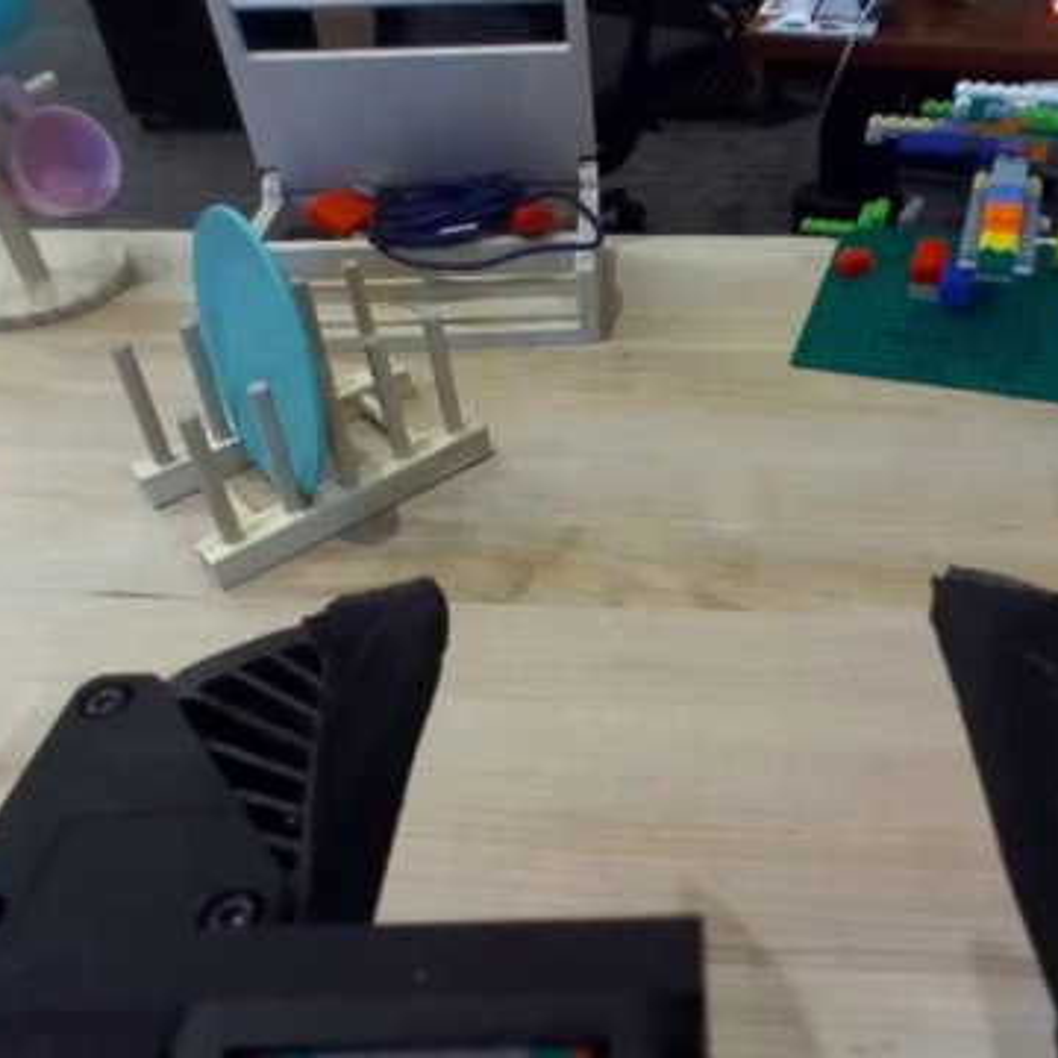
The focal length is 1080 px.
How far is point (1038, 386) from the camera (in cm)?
51.0
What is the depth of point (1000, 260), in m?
0.472
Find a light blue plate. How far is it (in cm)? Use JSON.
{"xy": [242, 292], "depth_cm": 40.3}
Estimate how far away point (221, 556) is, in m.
0.408
